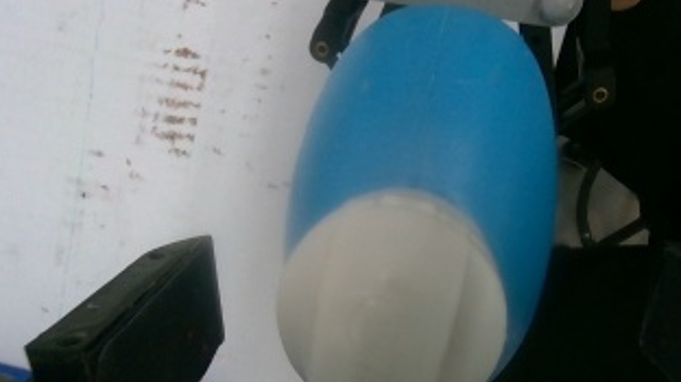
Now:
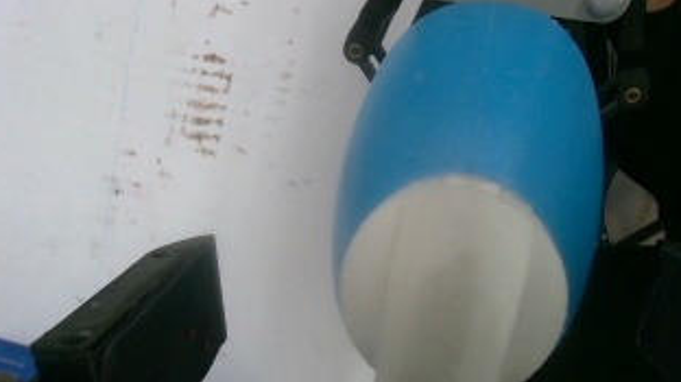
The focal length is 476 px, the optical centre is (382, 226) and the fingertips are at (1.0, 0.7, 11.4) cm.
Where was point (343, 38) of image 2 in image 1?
[309, 36]
